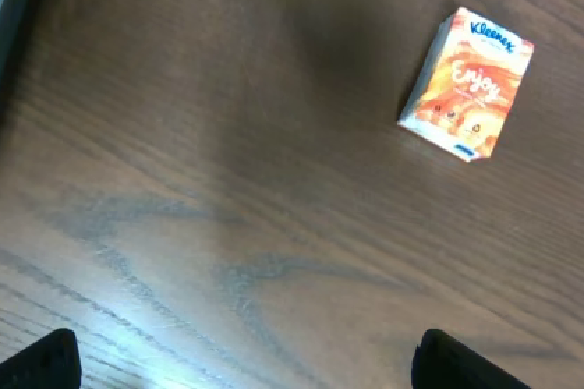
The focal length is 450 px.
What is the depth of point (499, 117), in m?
0.250
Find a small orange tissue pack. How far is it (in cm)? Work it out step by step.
Position in the image: (459, 103)
Endpoints: (441, 147), (494, 24)
Apparent span = sqrt((494 - 441)^2 + (147 - 24)^2) = 134 px
Physical span ≈ 7.5 cm
Distance = focal length * physical span / apparent span = 450 * 7.5 / 134 = 25.2 cm
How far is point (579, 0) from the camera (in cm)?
29.0
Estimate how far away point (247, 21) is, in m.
0.275
